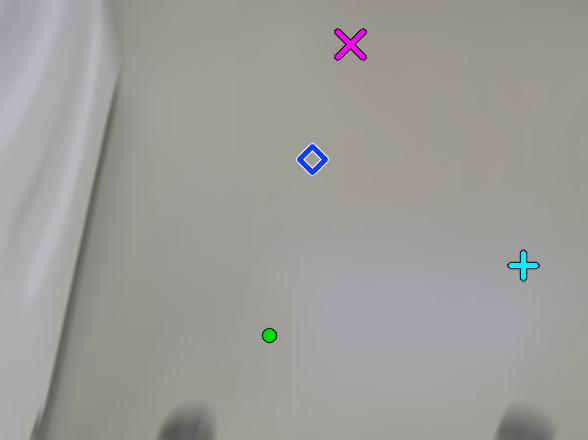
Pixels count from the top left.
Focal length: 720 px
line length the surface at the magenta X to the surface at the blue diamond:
0.190 m
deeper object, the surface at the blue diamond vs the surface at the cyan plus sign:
The surface at the blue diamond
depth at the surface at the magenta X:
0.757 m
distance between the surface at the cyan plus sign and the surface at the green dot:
0.200 m
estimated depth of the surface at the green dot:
0.482 m
